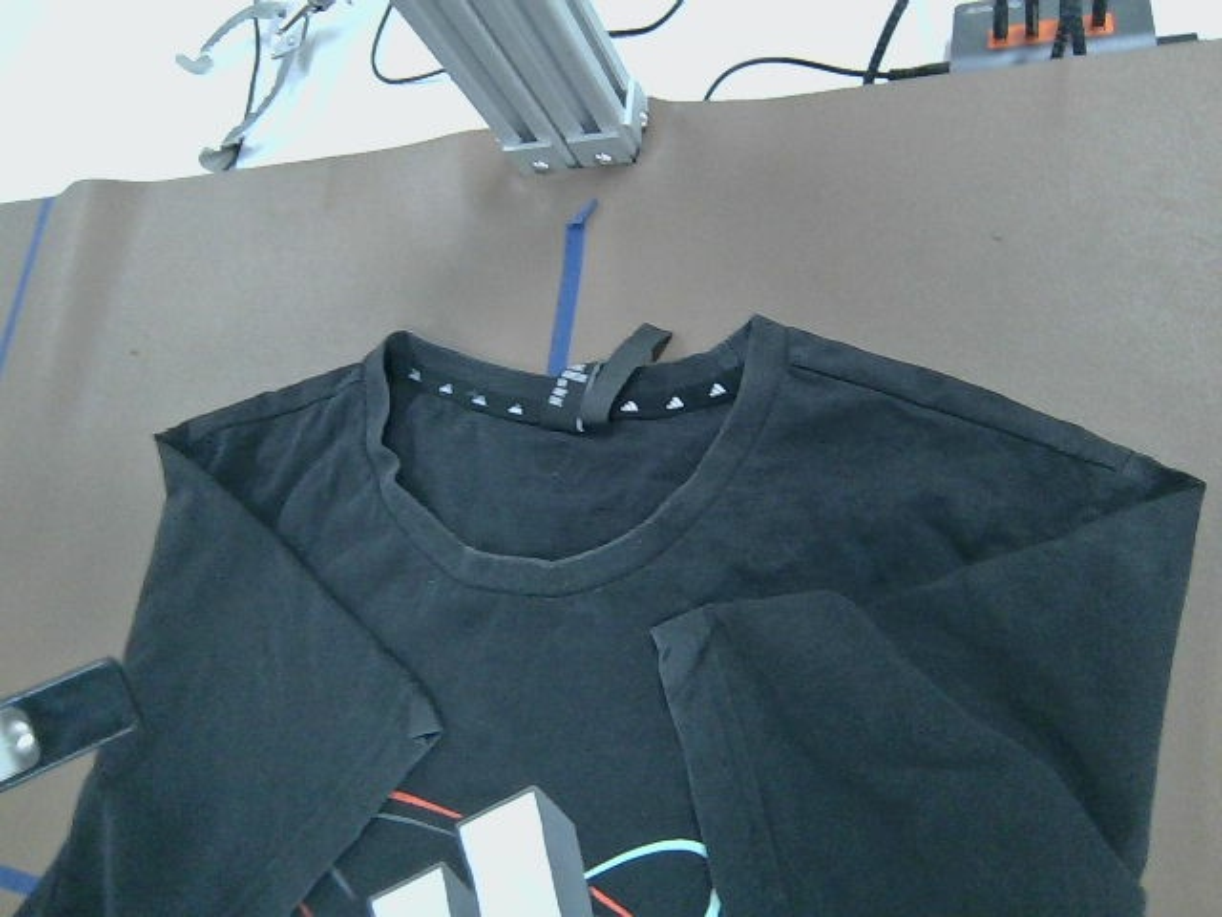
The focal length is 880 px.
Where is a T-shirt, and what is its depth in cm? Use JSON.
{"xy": [816, 629], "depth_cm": 30.9}
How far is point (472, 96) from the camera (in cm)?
38.7
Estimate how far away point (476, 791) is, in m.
0.360
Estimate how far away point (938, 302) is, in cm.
35.1
